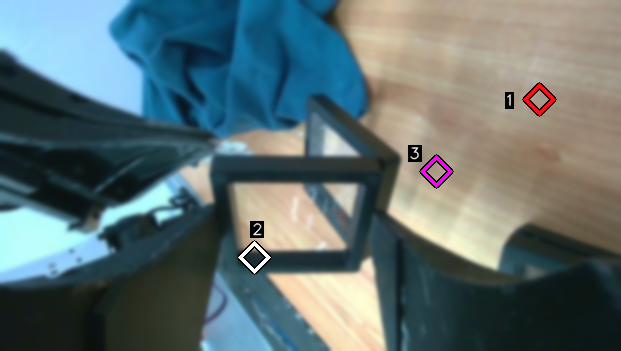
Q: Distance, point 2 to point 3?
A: Close to 10.9 cm.
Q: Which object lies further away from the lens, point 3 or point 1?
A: It's point 3.
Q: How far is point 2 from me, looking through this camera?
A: 16.2 cm.
